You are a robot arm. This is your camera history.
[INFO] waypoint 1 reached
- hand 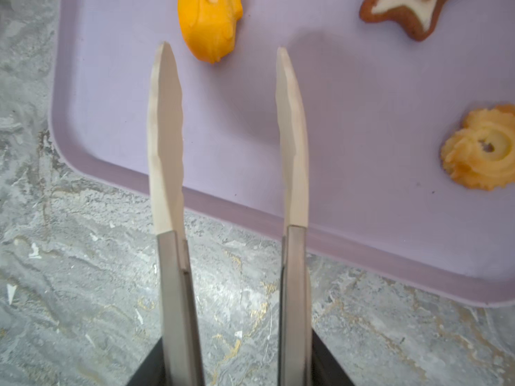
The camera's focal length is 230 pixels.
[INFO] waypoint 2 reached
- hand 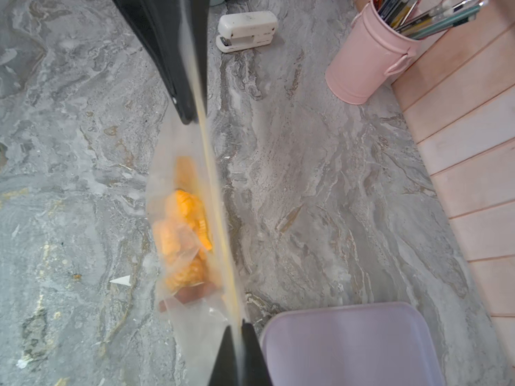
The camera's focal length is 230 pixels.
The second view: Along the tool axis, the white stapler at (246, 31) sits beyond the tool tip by 38 centimeters.
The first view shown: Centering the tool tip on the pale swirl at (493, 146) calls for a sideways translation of 13 centimeters to the right.
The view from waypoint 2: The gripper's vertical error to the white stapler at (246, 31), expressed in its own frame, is 15 centimeters up.
